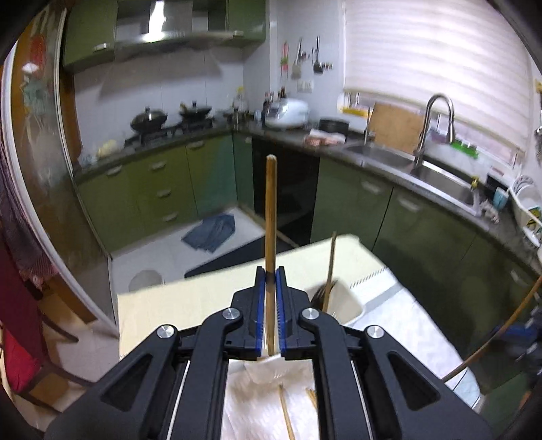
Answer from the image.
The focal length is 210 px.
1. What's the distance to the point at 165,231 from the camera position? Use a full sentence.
The point at 165,231 has a depth from the camera of 163.9 cm.
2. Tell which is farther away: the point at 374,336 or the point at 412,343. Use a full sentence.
Between the point at 374,336 and the point at 412,343, the object deeper in the scene is the point at 412,343.
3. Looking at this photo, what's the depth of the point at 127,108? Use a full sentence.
The point at 127,108 is at a depth of 132.7 cm.
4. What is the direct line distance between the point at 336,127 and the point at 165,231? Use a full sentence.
From the point at 336,127 to the point at 165,231 it is 154.0 cm.
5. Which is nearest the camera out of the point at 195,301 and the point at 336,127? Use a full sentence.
Of the point at 336,127 and the point at 195,301, the one nearer the lens is the point at 195,301.
